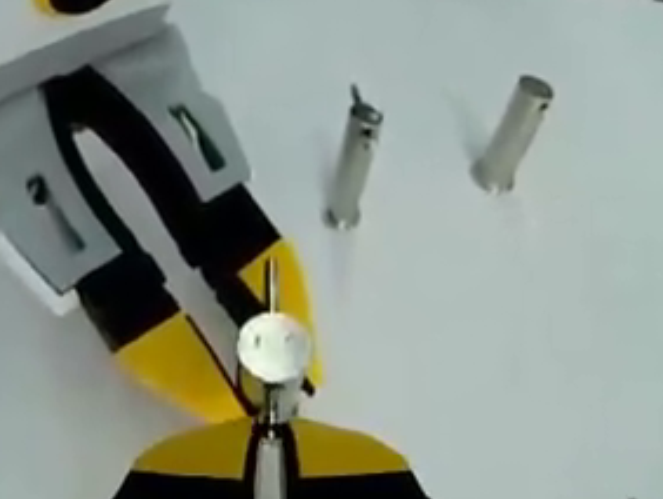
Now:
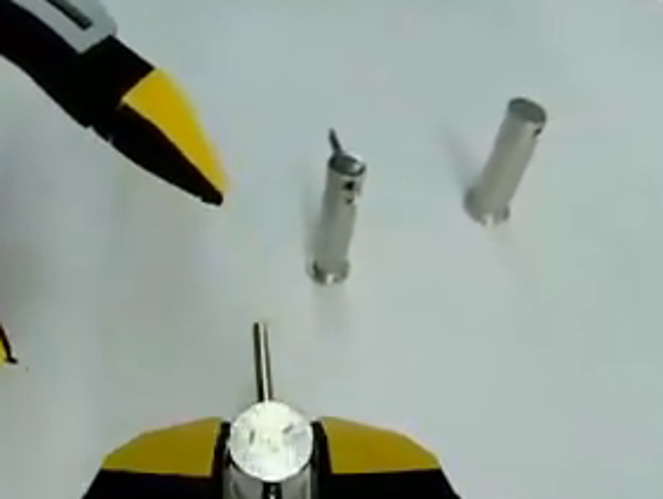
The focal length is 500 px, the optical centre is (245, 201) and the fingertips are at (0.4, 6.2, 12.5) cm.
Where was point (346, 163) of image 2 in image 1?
[366, 112]
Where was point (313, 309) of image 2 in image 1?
[325, 252]
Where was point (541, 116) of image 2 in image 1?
[548, 93]
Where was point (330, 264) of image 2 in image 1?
[343, 211]
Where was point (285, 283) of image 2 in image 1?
[300, 226]
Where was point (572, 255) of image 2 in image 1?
[569, 229]
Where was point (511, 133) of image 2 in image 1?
[519, 107]
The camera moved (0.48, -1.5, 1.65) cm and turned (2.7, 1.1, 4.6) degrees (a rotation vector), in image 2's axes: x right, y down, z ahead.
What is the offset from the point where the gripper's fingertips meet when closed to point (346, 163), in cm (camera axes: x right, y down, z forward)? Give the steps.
In image 1: (366, 112)
Lens distortion: too large to triangulate
Depth ~ 16.9 cm
Right of the camera = (x - centre x) * depth / focal length = (346 - 245) * 16.9 / 500 = 3.4 cm
Down from the camera = (y - centre y) * depth / focal length = (163 - 201) * 16.9 / 500 = -1.3 cm
From the fingertips = (right, down, depth) - fingertips = (3.4, -1.3, 16.9) - (0.4, 6.2, 12.5) = (3.0, -7.5, 4.4) cm
Between the fingers? no
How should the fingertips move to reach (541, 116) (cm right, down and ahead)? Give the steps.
In image 1: (548, 93)
Lens distortion: too large to triangulate
Depth ~ 18.9 cm
Right of the camera ~ 12.9 cm
Down from the camera ~ -3.7 cm
From the fingertips = (right, down, depth) - fingertips = (12.9, -3.7, 18.9) - (0.4, 6.2, 12.5) = (12.5, -9.9, 6.4) cm
Between the fingers? no
